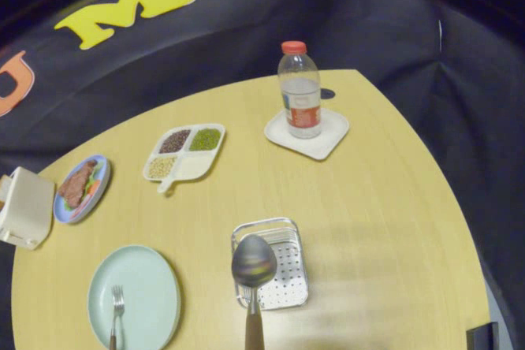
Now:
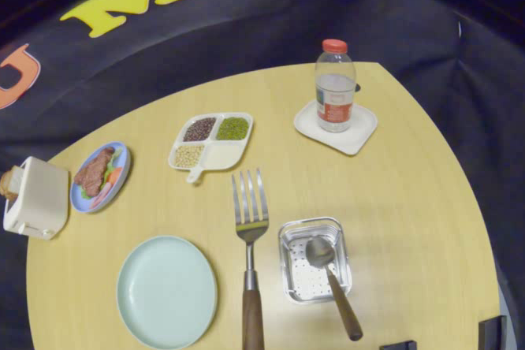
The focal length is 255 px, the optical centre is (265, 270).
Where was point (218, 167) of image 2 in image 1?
[189, 177]
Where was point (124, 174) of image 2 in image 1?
[102, 186]
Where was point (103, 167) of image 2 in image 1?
[85, 179]
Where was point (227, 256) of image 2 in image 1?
[192, 265]
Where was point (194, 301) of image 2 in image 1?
[159, 311]
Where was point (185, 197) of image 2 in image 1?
[156, 207]
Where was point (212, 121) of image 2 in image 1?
[187, 132]
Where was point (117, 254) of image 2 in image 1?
[92, 263]
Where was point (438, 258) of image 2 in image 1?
[416, 263]
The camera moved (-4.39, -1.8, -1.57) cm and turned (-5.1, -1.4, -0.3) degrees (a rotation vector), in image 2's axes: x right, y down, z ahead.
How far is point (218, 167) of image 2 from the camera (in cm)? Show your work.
Match in image 1: (189, 177)
Lens distortion: too large to triangulate
Depth by eye ≈ 41.7 cm
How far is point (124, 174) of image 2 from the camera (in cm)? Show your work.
Match in image 1: (102, 186)
Lens distortion: too large to triangulate
Depth by eye ≈ 45.8 cm
